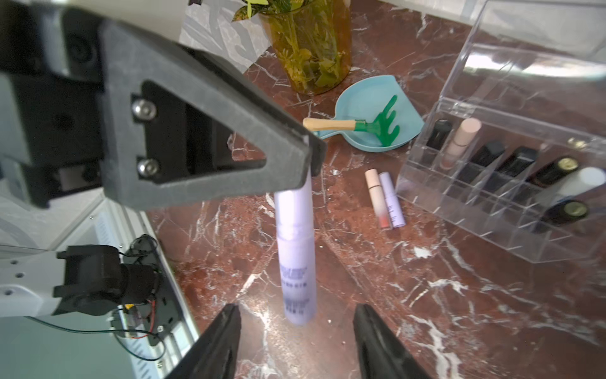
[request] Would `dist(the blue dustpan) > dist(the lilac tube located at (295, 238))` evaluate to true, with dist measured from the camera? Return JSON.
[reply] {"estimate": "yes"}
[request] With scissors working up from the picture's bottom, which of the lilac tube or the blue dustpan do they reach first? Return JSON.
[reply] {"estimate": "the lilac tube"}
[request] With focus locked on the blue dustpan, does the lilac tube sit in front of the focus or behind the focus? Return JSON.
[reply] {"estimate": "in front of the focus"}
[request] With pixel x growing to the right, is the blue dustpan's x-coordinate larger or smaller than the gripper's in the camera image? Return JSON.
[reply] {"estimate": "larger"}
